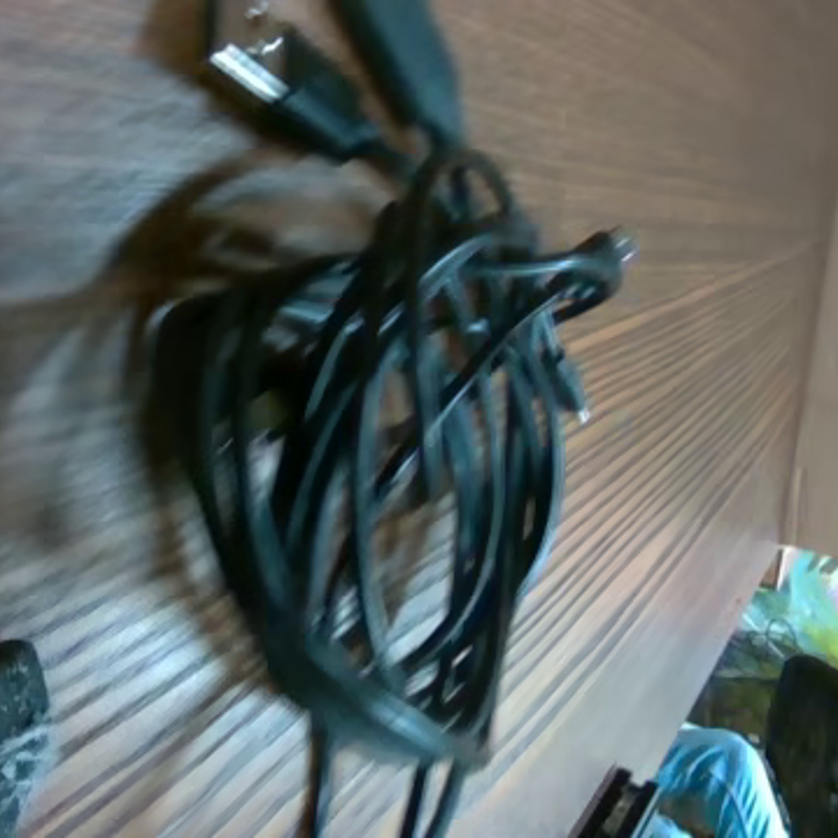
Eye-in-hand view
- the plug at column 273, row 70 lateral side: left
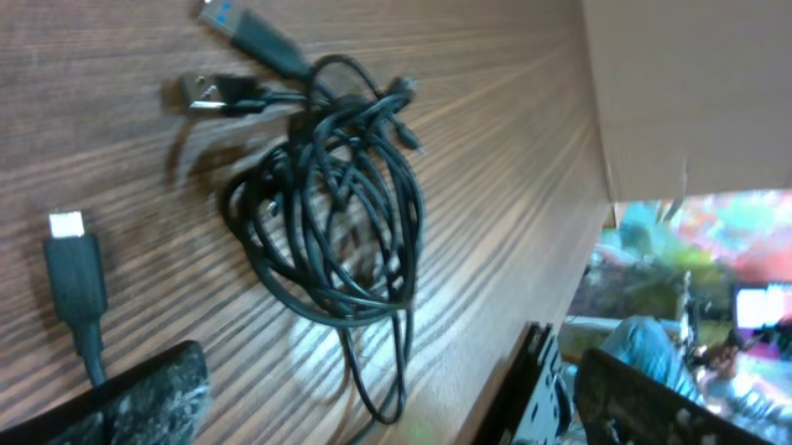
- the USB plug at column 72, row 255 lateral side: left
